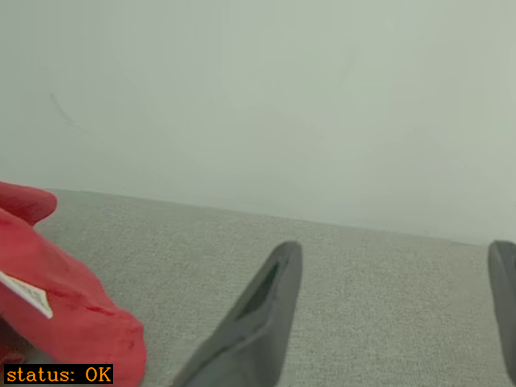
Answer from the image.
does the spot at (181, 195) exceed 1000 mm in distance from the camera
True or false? false
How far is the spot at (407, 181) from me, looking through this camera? 559 mm.
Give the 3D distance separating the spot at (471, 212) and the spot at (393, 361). roughly 365 mm
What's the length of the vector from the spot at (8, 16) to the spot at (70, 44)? About 64 mm.
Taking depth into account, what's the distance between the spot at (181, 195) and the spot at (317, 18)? Straight line: 262 mm.
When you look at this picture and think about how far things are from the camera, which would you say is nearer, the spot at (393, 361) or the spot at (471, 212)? The nearer one is the spot at (393, 361).
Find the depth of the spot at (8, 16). 560 mm.
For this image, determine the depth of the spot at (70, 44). Looks like 561 mm.
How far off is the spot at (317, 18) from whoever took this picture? About 502 mm.
